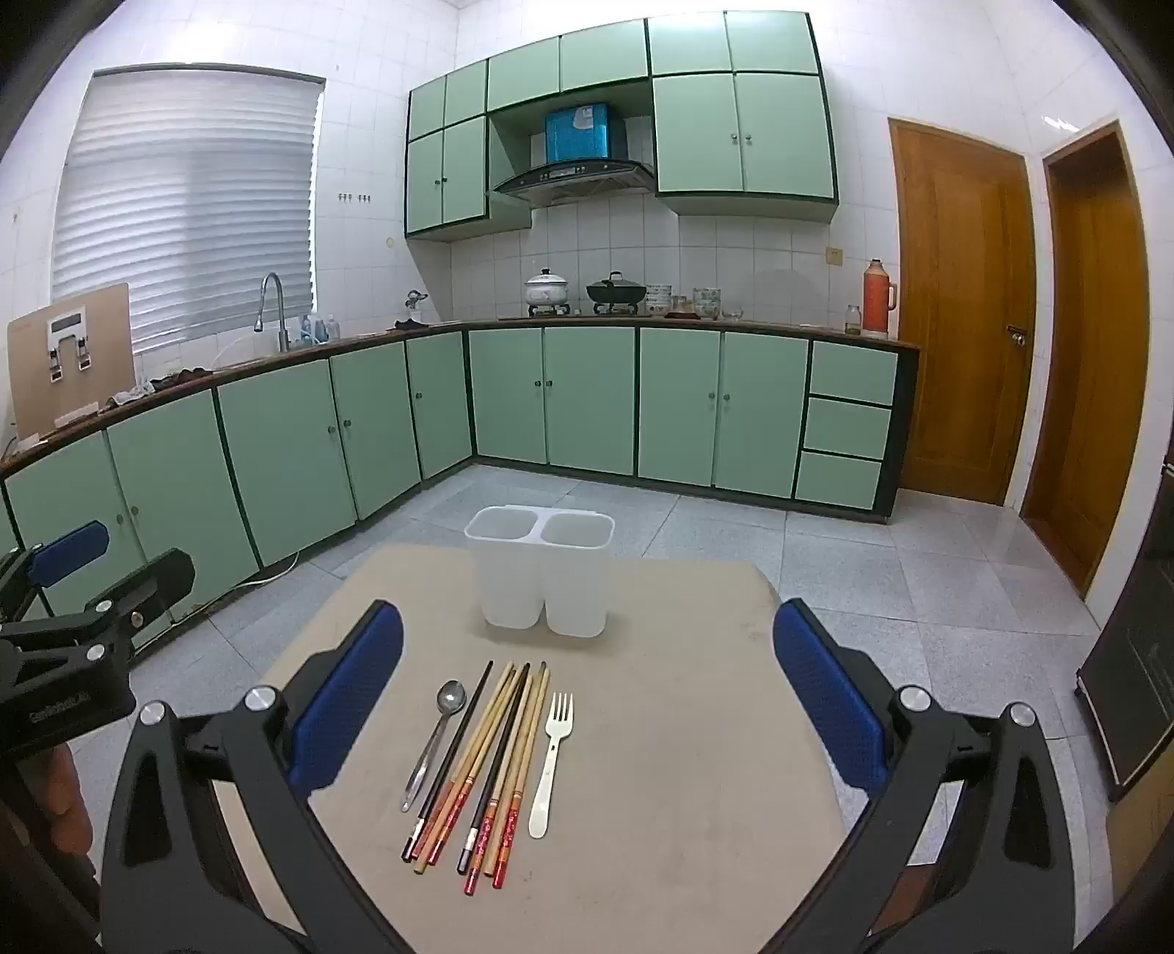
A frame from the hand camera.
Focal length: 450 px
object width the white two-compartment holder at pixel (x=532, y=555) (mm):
139
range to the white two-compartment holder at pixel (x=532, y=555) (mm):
447
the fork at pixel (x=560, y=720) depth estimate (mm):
370
